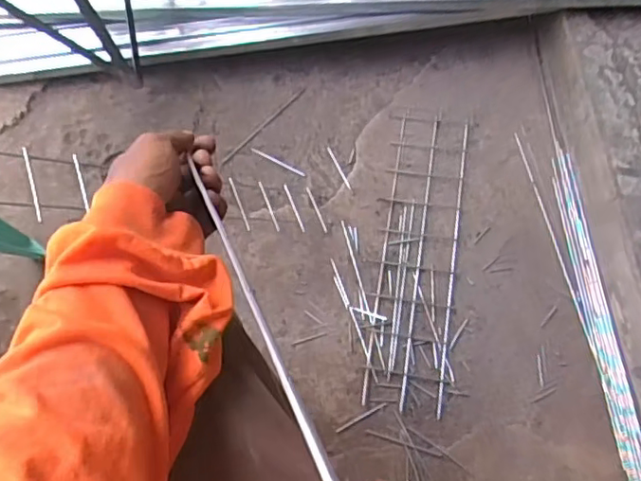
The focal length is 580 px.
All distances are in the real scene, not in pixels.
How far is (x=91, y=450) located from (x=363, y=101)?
0.862 meters

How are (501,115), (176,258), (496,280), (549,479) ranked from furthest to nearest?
1. (501,115)
2. (496,280)
3. (549,479)
4. (176,258)

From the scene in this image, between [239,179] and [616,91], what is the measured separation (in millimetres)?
615

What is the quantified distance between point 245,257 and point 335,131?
0.274 metres

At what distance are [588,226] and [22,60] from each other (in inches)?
43.04

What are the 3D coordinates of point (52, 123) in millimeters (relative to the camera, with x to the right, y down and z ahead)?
(-484, -211, 1040)

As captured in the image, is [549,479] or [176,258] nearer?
[176,258]

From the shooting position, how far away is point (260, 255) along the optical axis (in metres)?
0.919

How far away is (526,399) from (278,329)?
0.370 metres

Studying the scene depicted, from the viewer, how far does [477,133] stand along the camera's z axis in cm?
98.4

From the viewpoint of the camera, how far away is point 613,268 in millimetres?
844

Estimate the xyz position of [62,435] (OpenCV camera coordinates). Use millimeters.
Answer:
(-111, 84, 248)

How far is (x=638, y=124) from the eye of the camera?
863 millimetres

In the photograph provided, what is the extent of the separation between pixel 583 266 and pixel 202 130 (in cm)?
66.9

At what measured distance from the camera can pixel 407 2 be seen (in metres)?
0.994

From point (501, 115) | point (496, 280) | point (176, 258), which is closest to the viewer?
point (176, 258)

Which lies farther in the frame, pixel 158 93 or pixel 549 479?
pixel 158 93

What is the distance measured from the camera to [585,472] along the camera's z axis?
0.771m

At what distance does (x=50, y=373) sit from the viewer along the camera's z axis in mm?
268

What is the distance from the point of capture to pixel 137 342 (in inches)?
11.85

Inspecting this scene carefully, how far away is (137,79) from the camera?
3.332ft

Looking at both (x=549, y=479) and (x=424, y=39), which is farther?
(x=424, y=39)

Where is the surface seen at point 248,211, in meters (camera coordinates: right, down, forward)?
(-0.119, -0.048, 0.957)
